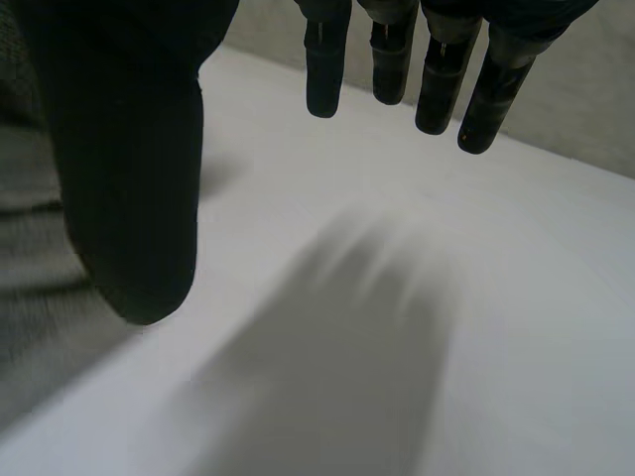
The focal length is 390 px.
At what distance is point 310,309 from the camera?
0.364 meters

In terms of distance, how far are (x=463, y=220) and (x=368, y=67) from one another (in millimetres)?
346

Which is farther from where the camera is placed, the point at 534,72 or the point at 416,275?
the point at 534,72

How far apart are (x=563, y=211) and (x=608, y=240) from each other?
59 mm

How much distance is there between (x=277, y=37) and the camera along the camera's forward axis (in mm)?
717

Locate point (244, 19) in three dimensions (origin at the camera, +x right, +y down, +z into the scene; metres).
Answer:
(-0.131, -0.407, 0.733)

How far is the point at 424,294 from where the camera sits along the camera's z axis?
38.3cm

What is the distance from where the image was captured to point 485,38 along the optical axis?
57.0cm

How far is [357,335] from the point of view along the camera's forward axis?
34.9cm

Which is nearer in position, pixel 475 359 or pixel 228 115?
pixel 475 359

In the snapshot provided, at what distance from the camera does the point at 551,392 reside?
327mm

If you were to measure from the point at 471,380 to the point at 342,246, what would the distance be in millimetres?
174

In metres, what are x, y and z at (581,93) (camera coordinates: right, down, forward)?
(0.374, -0.197, 0.541)

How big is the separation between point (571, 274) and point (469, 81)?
1.106 feet

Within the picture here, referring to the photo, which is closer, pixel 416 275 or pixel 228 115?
pixel 416 275

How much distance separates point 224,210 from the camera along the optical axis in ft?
1.431

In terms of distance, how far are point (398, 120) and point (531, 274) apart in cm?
30.9

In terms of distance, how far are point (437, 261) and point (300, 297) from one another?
15.1 cm

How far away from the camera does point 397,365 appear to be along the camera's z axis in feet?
1.091

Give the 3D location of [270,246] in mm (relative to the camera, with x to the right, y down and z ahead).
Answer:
(-45, 12, 409)

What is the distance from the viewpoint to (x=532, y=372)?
33.7 centimetres
